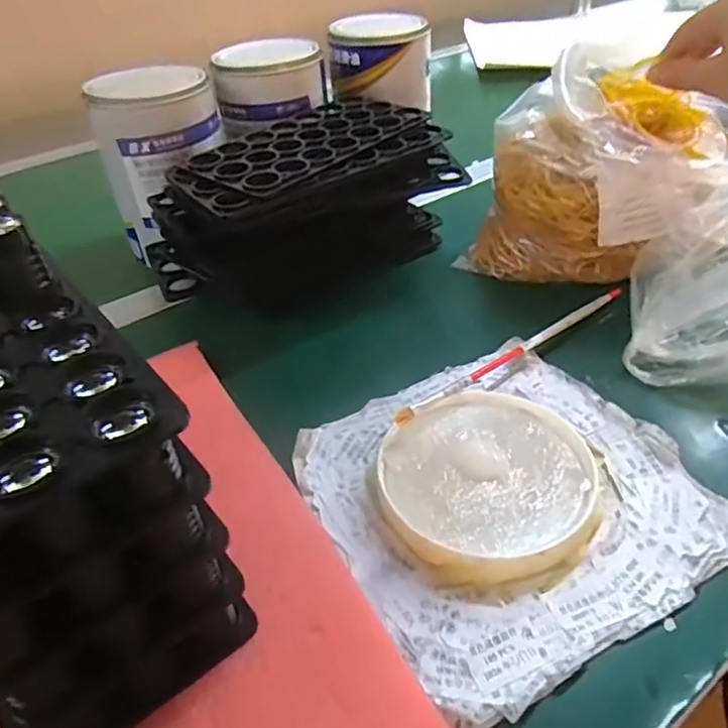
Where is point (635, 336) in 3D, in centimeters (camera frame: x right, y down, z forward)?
(19.5, -2.0, 43.6)

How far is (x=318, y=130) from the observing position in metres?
0.487

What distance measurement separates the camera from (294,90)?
55.6 centimetres

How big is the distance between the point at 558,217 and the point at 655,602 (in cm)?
28.4

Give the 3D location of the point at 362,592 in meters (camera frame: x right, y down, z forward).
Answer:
(-0.001, 0.113, 0.301)

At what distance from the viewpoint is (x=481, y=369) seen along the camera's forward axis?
1.404 ft

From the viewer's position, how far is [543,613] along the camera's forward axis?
0.290m

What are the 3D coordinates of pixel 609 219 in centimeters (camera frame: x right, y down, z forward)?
(18.1, -10.7, 44.8)

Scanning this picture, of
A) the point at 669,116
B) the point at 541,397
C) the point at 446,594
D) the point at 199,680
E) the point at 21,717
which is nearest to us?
the point at 21,717

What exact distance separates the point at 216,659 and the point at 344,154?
345 millimetres

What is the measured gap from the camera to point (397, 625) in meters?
0.291

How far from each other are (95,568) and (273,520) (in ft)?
0.386

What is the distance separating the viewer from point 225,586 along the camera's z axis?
0.267 m

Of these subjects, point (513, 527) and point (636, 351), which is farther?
point (636, 351)

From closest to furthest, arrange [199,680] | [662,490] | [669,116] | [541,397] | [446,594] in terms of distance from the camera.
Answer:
[199,680] → [446,594] → [662,490] → [541,397] → [669,116]

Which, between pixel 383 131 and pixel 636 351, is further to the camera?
pixel 383 131

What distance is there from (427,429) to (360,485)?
2.07 inches

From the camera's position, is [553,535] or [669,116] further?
[669,116]

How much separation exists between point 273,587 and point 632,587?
6.94 inches

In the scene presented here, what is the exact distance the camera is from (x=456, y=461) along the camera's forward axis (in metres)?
0.351

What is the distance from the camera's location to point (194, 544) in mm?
240

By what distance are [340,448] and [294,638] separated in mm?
127

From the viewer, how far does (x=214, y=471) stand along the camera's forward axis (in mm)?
339
